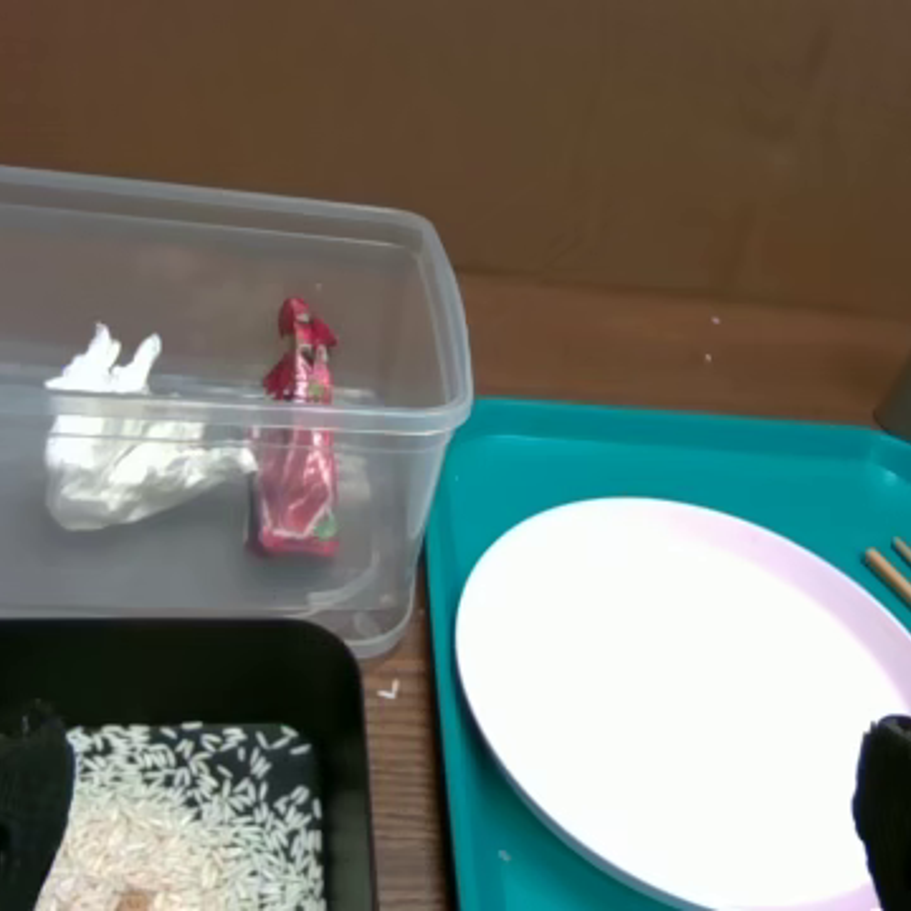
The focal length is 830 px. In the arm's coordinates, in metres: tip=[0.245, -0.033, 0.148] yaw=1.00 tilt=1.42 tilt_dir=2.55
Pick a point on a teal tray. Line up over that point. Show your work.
Teal tray: pixel (833, 484)
Where the gripper would land: below the picture
Gap right in the picture: about 0.228 m
Gap up in the picture: about 0.302 m
Picture right, in the arm's axes = (cos(yaw), sin(yaw)) = (cos(1.00), sin(1.00)) = (0.540, 0.841)
Picture up, in the arm's axes = (-sin(yaw), cos(yaw)) = (-0.841, 0.540)
Move = gap right * picture right + gap up * picture up = 0.228 * (0.540, 0.841) + 0.302 * (-0.841, 0.540) = (-0.131, 0.355) m
Goal = tip + move = (0.245, -0.033) + (-0.131, 0.355) = (0.114, 0.322) m
Length of the move = sqrt((-0.131)^2 + 0.355^2) = 0.378 m
Already lined up (within 0.02 m)? 0.378 >= 0.02, so no
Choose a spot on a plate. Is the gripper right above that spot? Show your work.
Plate: pixel (687, 666)
Where the gripper would land: below the picture
Gap right in the picture: about 0.111 m
Gap up in the picture: about 0.156 m
Picture right, in the arm's axes = (cos(yaw), sin(yaw)) = (cos(1.00), sin(1.00)) = (0.540, 0.841)
Picture up, in the arm's axes = (-sin(yaw), cos(yaw)) = (-0.841, 0.540)
Move = gap right * picture right + gap up * picture up = 0.111 * (0.540, 0.841) + 0.156 * (-0.841, 0.540) = (-0.071, 0.178) m
Goal = tip + move = (0.245, -0.033) + (-0.071, 0.178) = (0.174, 0.145) m
Length of the move = sqrt((-0.071)^2 + 0.178^2) = 0.192 m
Lined up (within 0.02 m)? 0.192 >= 0.02, so no
